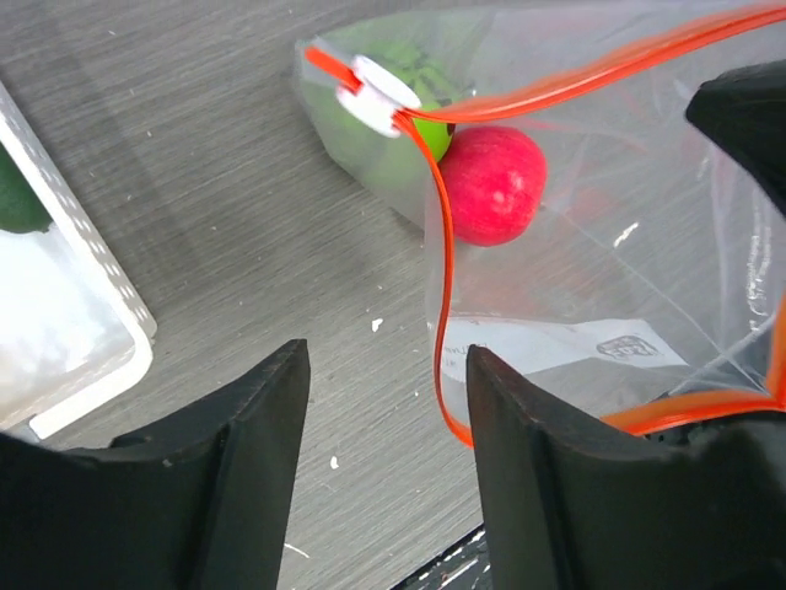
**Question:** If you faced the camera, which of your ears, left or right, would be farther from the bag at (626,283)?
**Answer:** right

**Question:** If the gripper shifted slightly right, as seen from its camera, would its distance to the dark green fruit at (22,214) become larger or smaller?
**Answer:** larger

